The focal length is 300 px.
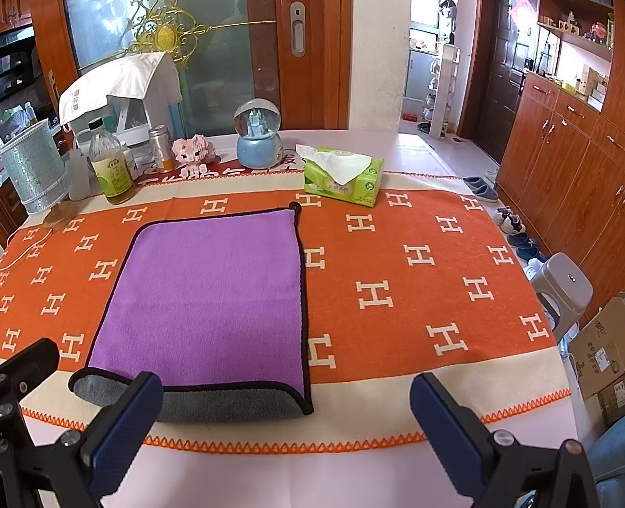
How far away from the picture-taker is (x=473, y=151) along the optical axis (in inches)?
103.45

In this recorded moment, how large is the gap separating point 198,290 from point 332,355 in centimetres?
20.0

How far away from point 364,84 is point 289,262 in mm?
607

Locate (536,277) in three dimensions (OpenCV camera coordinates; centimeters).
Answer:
(113.3, 7.7, 117.1)

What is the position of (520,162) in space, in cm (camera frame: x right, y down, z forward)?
(150.0, -69.6, 167.5)

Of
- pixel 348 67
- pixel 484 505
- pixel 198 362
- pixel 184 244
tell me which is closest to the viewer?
pixel 484 505

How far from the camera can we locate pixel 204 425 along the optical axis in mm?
259

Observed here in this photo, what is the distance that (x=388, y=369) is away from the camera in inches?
12.40

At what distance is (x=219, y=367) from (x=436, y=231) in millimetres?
412

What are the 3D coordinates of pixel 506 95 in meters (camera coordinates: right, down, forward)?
(1.934, -1.621, 2.150)

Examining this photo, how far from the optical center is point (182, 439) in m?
0.245

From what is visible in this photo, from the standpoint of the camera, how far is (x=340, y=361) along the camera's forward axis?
32.2cm

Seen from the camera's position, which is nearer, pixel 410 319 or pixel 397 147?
pixel 410 319

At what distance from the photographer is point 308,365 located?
1.031 feet

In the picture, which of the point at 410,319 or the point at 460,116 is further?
the point at 460,116

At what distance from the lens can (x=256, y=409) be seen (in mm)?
259

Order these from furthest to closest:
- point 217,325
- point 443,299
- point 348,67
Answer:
point 348,67 > point 443,299 > point 217,325

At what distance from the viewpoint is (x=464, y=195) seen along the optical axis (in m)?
0.586

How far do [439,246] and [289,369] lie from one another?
12.59 inches

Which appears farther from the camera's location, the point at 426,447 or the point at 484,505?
the point at 426,447

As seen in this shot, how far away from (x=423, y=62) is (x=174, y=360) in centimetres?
352.7

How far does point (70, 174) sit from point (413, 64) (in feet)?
10.895

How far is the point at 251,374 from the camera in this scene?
0.302 m
